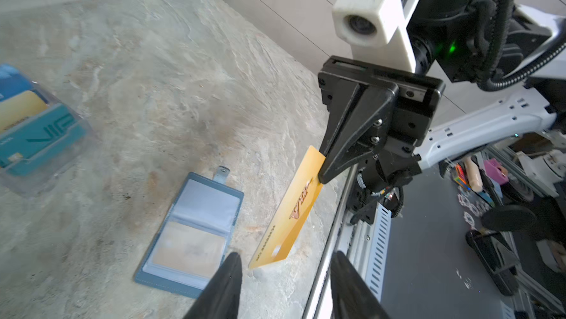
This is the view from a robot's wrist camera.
Input: How far sideways must you move the gripper to be aligned with the gold credit card at (294,208)?
Output: Right: 9 millimeters
Input: How much approach distance remains between the fingertips and the gold credit card at (294,208)?
A. 59 millimeters
B. 271 millimeters
C. 579 millimeters
D. 126 millimeters
Output: A.
